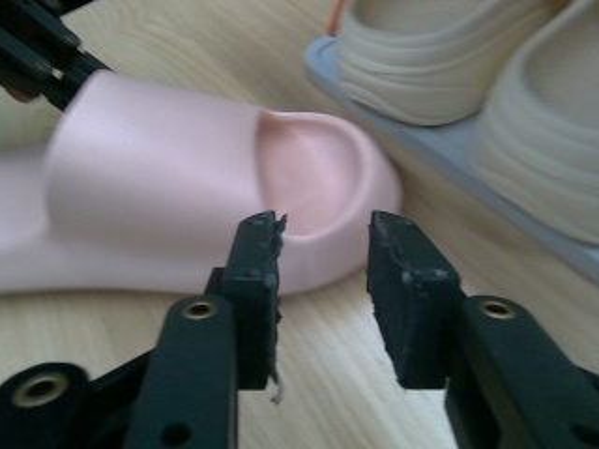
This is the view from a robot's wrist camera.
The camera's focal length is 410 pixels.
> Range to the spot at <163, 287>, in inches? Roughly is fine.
8 in
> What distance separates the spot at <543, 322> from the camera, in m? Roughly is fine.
0.16 m
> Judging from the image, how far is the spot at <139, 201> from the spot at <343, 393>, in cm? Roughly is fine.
11 cm
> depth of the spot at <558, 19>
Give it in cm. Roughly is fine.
17 cm
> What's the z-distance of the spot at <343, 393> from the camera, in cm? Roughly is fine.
16 cm
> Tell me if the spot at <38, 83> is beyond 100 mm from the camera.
Yes
